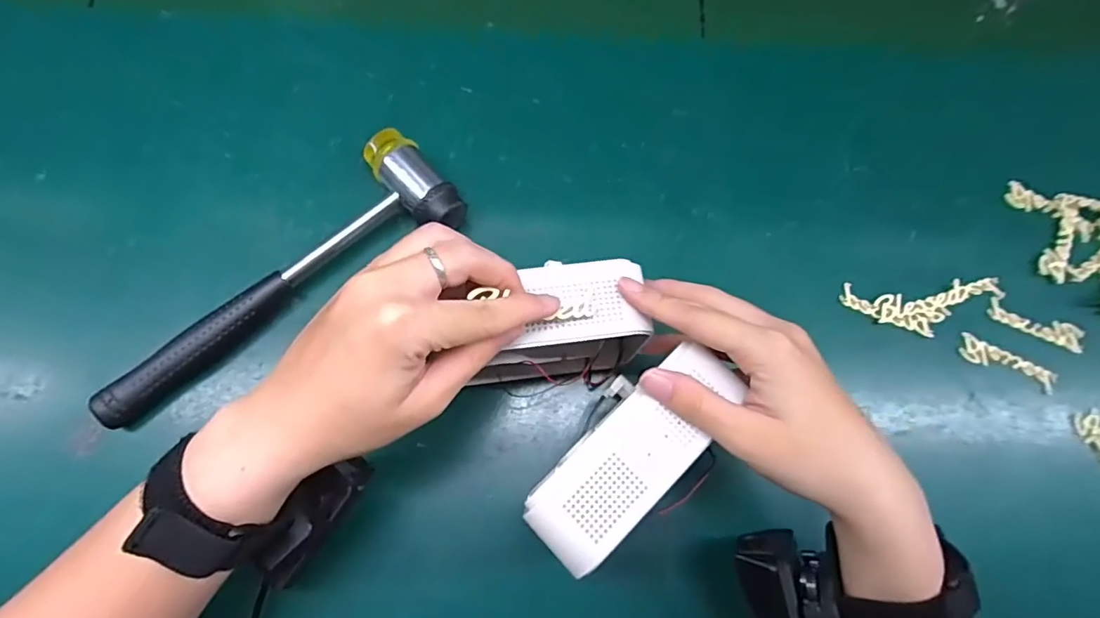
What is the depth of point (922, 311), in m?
0.379
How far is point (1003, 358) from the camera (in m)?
0.371
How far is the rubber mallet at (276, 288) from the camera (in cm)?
35.5
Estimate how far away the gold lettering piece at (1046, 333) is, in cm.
37.8
